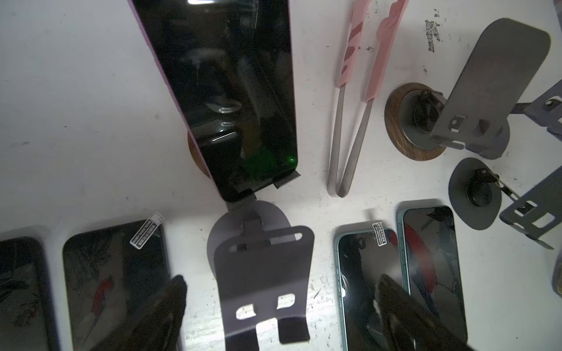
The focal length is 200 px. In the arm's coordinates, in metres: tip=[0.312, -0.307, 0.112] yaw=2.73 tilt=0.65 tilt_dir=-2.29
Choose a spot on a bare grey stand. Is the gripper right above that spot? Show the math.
Bare grey stand: at (261, 264)
Where the gripper would land: (271, 274)
Offset right in the image ~ -0.006 m
Offset up in the image ~ 0.006 m
Image right, in the arm's axes = (cos(yaw), sin(yaw)) = (cos(2.73), sin(2.73)) = (-0.916, 0.400)
Image up, in the arm's axes = (-sin(yaw), cos(yaw)) = (-0.400, -0.916)
Move = offset right * image right + offset up * image up = -0.006 * (-0.916, 0.400) + 0.006 * (-0.400, -0.916) = (0.003, -0.008) m
Target = tip + move = (0.312, -0.307) + (0.003, -0.008) = (0.315, -0.315) m
Length of the move = sqrt(0.003**2 + (-0.008)**2) = 0.009 m
Lined up (within 0.02 m)? 0.009 < 0.02, so yes
